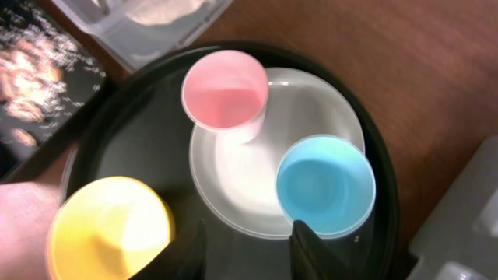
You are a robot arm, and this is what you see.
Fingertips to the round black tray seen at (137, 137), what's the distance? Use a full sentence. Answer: The Euclidean distance from the gripper fingertips to the round black tray seen at (137, 137) is 26.1 cm.
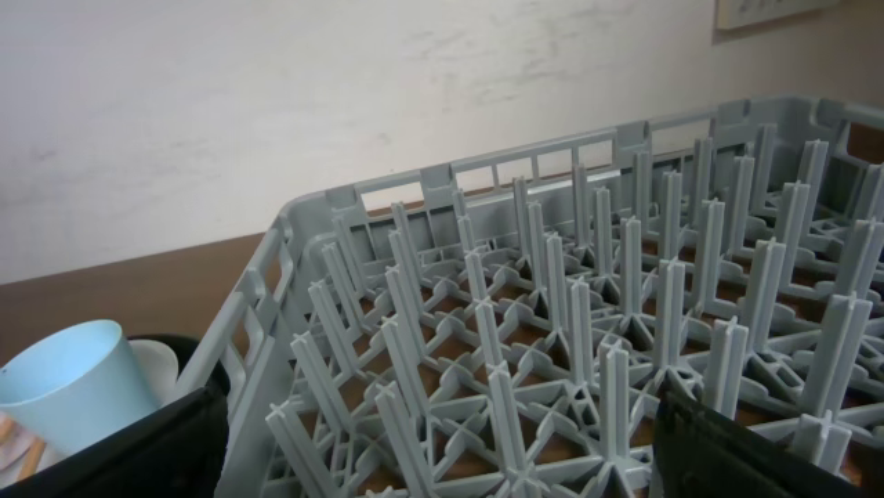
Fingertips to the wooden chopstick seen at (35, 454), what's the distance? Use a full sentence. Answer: The Euclidean distance from the gripper fingertips to the wooden chopstick seen at (35, 454) is 39.4 cm.
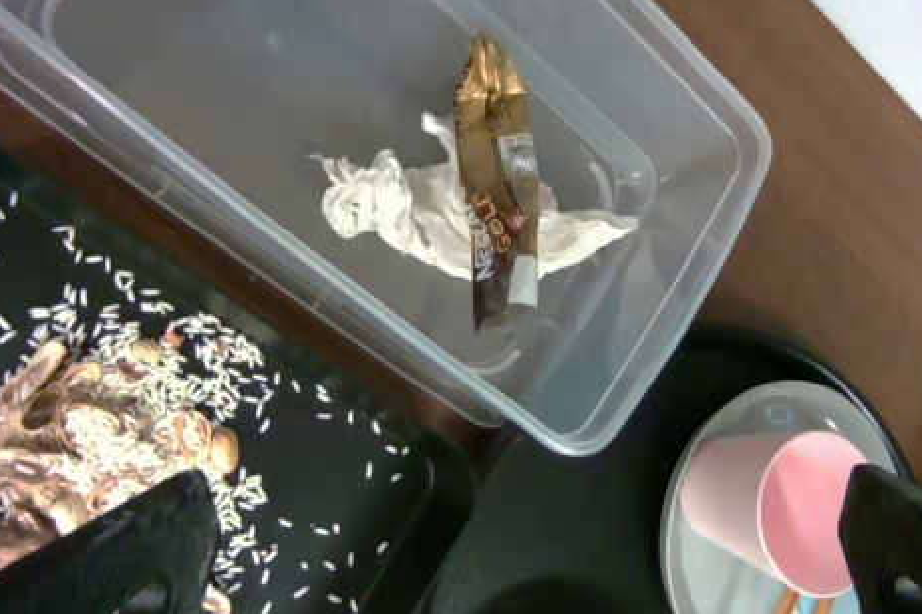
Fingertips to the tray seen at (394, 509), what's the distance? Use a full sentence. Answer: The Euclidean distance from the gripper fingertips to the tray seen at (394, 509) is 24.4 cm.
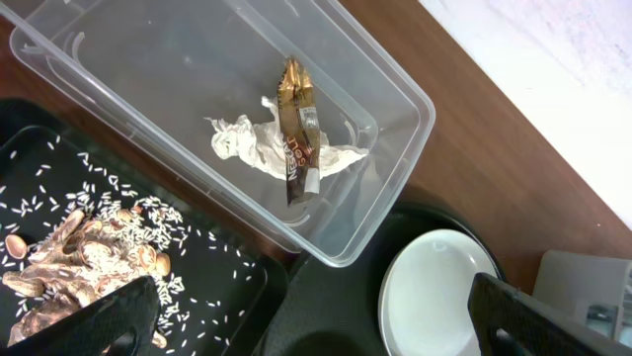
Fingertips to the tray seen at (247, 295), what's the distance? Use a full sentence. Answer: The Euclidean distance from the gripper fingertips to the tray seen at (247, 295) is 24.3 cm.
